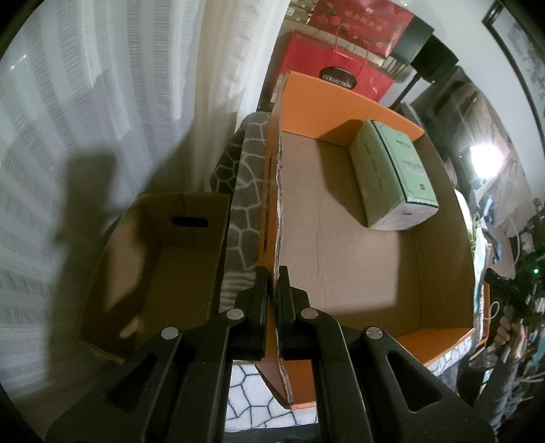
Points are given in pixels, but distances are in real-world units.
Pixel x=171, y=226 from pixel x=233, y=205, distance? 25.7 centimeters
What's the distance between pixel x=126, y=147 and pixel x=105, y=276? 20.6 centimeters
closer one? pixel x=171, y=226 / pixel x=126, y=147 pixel x=126, y=147
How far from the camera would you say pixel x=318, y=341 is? 6.3 centimeters
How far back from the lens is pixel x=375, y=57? 45.5 centimeters
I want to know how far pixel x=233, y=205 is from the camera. 22.7 centimeters
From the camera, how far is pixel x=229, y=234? 21.3 centimeters
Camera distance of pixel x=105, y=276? 25.1 centimeters
